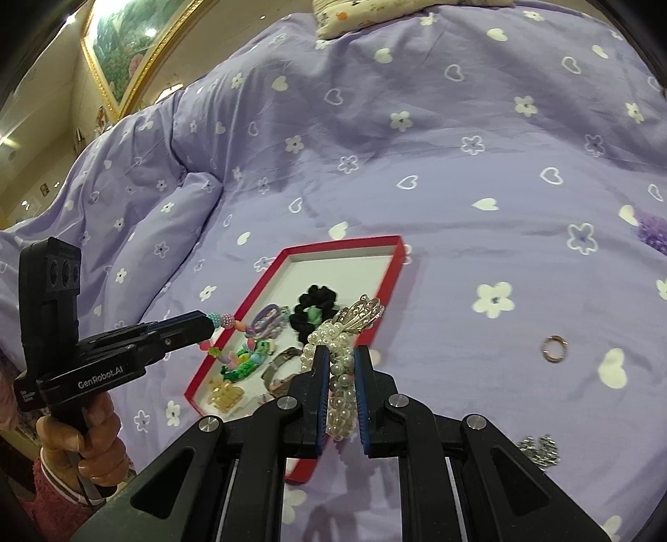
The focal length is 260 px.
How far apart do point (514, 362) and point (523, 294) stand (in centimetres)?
7.2

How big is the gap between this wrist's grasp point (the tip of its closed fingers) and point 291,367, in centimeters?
16.0

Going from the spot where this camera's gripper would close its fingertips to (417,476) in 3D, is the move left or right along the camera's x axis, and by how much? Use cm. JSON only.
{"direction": "right", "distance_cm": 1.8}

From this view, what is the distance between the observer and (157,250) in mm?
573

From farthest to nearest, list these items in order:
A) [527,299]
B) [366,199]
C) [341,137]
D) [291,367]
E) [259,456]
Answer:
1. [341,137]
2. [366,199]
3. [291,367]
4. [527,299]
5. [259,456]

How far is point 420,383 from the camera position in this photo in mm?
199

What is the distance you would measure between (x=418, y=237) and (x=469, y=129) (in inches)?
9.89

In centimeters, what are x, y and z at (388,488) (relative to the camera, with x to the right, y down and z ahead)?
(3.6, 14.7, 14.1)

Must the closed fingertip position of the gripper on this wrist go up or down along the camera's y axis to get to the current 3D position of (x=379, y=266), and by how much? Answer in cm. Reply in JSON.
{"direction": "up", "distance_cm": 6.2}

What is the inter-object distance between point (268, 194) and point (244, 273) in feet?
0.78

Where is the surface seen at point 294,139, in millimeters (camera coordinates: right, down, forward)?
(-97, -323, 496)

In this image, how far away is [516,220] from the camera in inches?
10.02

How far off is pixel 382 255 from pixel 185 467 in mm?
318

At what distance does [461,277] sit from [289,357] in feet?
0.69

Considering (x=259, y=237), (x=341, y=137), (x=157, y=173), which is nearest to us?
(x=341, y=137)

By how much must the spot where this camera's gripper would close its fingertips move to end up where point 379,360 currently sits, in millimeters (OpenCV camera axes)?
(37, 33, 103)

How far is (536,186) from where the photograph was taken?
270 mm

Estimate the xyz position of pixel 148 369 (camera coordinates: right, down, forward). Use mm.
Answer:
(-374, 163, 382)

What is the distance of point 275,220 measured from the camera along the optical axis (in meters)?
0.53

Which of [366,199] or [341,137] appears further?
[341,137]

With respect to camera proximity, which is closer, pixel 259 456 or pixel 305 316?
pixel 259 456

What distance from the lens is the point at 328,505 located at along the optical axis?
13.7 cm

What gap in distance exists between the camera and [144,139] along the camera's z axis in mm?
619

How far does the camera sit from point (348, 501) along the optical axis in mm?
139

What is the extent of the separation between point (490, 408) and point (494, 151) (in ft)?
1.29

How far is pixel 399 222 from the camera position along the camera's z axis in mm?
357
